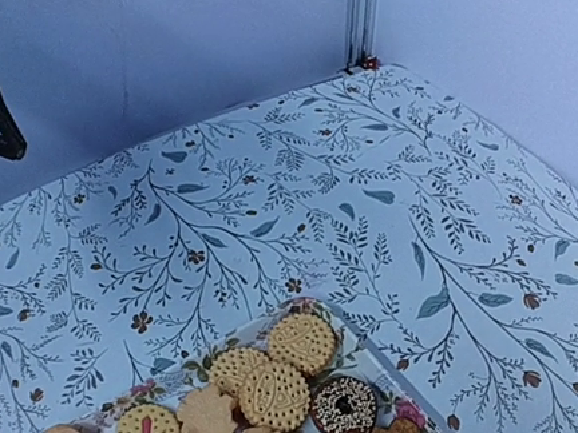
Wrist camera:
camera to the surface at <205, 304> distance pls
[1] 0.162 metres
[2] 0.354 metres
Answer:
[2] 0.354 metres
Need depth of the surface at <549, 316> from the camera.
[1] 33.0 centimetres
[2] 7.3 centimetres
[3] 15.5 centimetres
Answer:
[1] 33.0 centimetres
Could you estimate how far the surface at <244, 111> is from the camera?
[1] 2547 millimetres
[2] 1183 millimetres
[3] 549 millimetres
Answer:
[3] 549 millimetres
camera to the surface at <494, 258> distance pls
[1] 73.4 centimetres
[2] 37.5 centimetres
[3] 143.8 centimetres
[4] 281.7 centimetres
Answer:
[2] 37.5 centimetres
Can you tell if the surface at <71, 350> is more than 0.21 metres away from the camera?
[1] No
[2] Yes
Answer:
[2] Yes
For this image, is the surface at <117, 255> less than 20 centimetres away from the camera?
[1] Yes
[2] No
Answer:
[2] No
